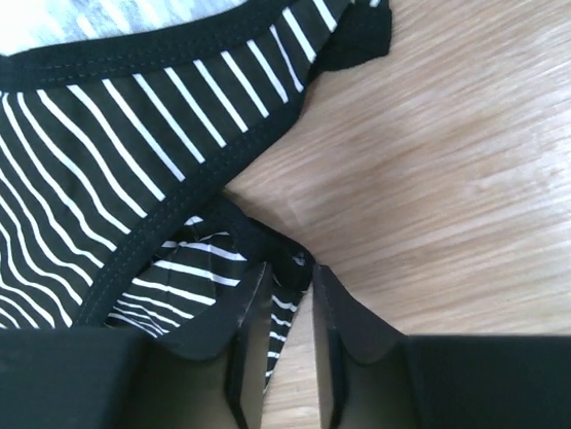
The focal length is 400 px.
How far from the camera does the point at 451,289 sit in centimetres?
13.4

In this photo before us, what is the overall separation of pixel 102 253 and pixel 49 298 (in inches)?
1.85

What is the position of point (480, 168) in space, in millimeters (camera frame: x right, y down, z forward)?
(60, -14, 122)

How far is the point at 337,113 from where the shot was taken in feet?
0.443

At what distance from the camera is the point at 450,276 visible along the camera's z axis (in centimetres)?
13.3

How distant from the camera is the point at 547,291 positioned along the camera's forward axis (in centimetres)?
12.3

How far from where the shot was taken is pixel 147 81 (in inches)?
5.49

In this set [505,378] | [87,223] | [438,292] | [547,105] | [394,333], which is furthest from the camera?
[87,223]

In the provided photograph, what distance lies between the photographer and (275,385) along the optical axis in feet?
0.566

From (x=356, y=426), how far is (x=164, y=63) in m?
0.125

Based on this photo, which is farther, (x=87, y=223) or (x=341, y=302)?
(x=87, y=223)

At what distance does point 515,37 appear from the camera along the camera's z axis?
0.365 ft

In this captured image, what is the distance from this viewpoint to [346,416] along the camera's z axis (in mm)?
56

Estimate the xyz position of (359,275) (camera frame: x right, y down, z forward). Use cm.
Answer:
(2.7, 2.2, 14.6)

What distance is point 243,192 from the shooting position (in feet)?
0.510

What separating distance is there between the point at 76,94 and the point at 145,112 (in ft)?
0.091

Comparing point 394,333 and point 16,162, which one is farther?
point 16,162

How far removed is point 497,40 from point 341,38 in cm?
4.5

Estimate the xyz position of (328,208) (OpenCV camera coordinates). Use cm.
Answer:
(1.5, -0.2, 14.4)

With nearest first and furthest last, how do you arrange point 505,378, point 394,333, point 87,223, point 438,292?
1. point 505,378
2. point 394,333
3. point 438,292
4. point 87,223

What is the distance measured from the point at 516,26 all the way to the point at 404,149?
4.5 cm

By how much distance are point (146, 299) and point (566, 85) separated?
16.3 centimetres

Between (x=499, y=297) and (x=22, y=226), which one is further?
(x=22, y=226)
